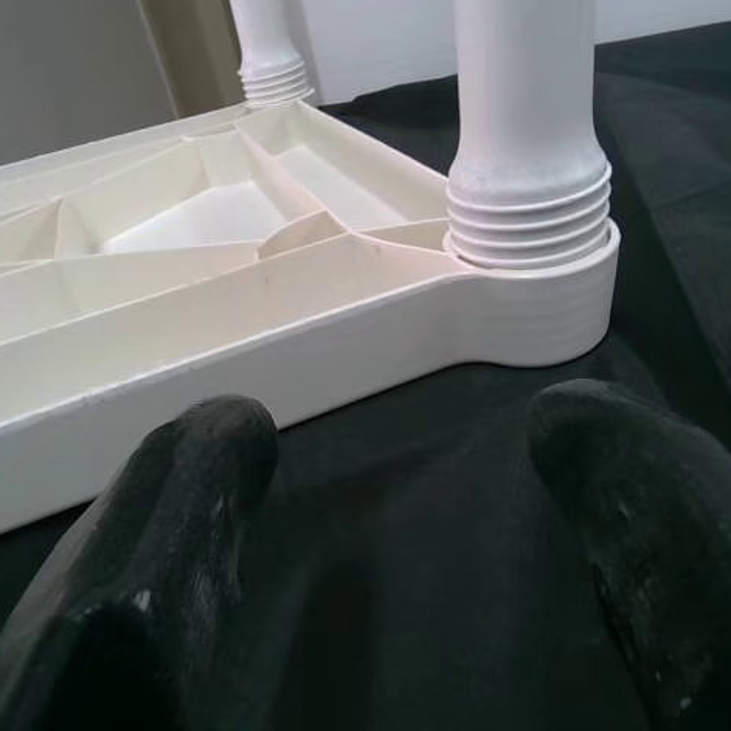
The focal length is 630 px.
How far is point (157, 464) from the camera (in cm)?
7.2
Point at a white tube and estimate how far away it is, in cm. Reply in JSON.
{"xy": [530, 191], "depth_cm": 15.4}
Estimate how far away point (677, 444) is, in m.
0.070
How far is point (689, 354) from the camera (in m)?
0.160
